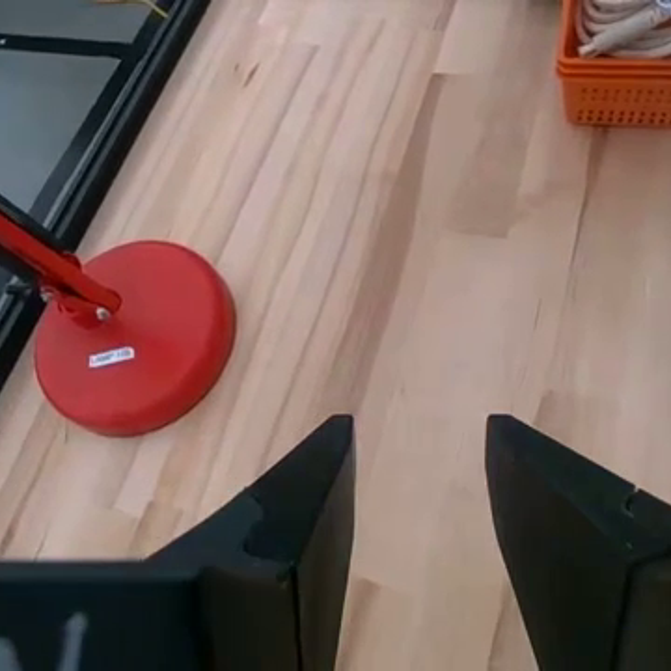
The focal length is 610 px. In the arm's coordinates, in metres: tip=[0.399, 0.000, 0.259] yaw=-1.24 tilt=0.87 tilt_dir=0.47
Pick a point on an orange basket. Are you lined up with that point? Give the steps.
Orange basket: pixel (649, 94)
Spot straight below the gripper: (468, 604)
Offset right in the picture ≈ 0.148 m
Offset up in the picture ≈ 0.307 m
Picture right, in the arm's axes = (cos(yaw), sin(yaw)) = (cos(-1.24), sin(-1.24)) = (0.325, -0.946)
Picture up, in the arm's axes = (-sin(yaw), cos(yaw)) = (0.946, 0.325)
Move = offset right × picture right + offset up × picture up = 0.148 × (0.325, -0.946) + 0.307 × (0.946, 0.325) = (0.339, -0.040) m
Goal = tip + move = (0.399, 0.000) + (0.339, -0.040) = (0.738, -0.040) m
Length of the move = √(0.339² + (-0.040)²) = 0.341 m
Lined up (within 0.02 m)? 0.341 ≥ 0.02, so no
